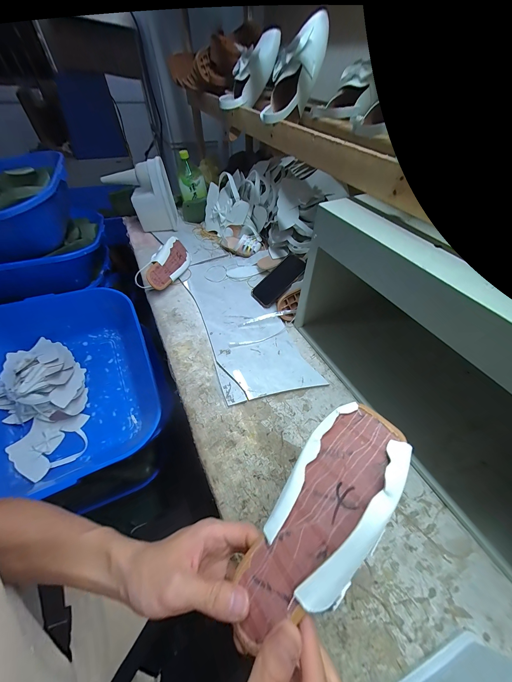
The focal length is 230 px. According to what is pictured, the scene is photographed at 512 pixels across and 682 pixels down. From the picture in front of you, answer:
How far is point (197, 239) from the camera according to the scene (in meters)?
0.780

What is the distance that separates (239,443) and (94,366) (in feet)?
2.288

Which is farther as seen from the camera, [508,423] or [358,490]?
[508,423]

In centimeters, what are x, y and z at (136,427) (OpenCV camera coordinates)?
(-38.1, 27.7, 74.9)

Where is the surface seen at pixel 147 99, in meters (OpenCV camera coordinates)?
(-0.430, -0.955, 0.926)

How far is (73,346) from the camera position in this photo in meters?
0.849

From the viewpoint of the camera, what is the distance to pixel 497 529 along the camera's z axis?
348mm

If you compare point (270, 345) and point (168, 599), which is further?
point (270, 345)

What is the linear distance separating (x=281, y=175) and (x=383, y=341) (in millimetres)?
527

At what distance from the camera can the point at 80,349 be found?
33.74 inches

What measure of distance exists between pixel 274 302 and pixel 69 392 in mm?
689

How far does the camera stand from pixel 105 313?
0.856m

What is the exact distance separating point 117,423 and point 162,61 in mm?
1248

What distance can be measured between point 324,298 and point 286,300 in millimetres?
94

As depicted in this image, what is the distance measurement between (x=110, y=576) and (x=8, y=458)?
70.1 centimetres

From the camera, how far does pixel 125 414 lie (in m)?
0.767

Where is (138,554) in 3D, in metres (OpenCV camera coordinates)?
(-0.114, 0.207, 0.227)

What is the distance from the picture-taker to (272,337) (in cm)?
53.8

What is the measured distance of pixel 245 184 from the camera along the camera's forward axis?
0.703 meters

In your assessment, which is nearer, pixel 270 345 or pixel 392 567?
pixel 392 567

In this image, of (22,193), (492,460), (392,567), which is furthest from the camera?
(22,193)

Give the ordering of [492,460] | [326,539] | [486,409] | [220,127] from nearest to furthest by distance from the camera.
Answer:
[326,539], [492,460], [486,409], [220,127]

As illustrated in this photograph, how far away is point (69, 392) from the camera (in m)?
0.728
